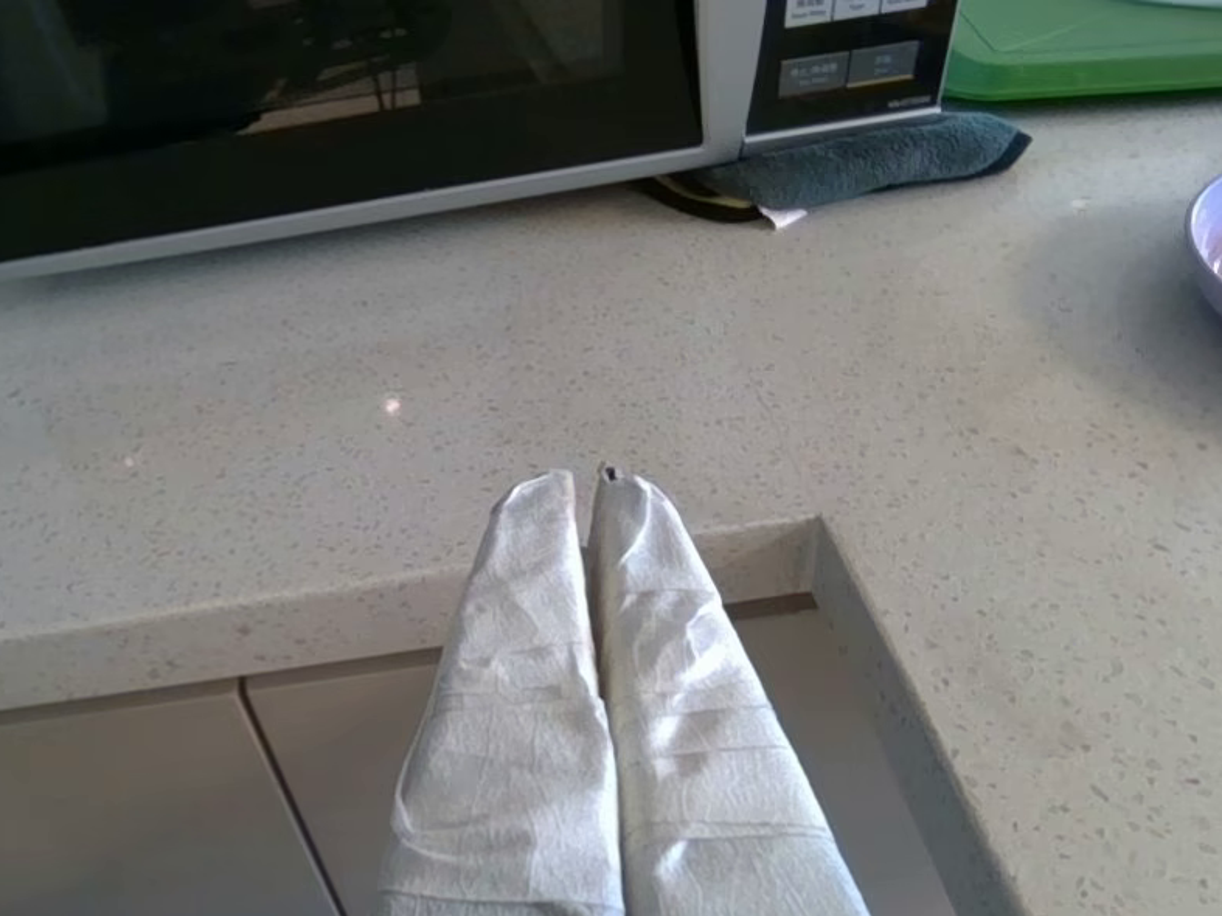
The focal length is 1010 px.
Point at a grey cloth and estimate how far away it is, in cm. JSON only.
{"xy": [963, 145], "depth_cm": 49.9}
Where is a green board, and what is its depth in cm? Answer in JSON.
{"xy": [1039, 48], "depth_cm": 54.2}
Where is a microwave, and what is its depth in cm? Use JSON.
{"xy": [128, 129], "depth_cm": 44.2}
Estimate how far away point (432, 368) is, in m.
0.443
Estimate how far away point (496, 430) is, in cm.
40.6
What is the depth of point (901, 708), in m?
0.302
